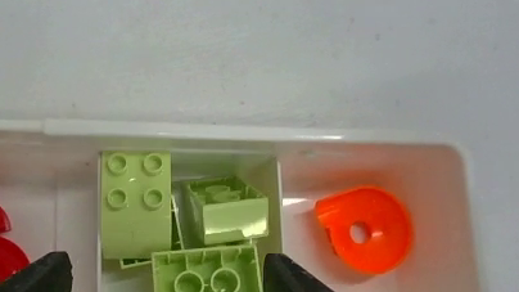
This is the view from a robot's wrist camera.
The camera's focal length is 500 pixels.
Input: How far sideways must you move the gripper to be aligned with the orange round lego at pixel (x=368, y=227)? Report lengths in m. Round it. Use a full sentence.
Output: The sideways correction needed to align the end effector with the orange round lego at pixel (x=368, y=227) is 0.10 m right.
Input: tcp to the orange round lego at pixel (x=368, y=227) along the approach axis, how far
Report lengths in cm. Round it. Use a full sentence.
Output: The fingertips would come level with the orange round lego at pixel (x=368, y=227) after a forward move of 8 cm.
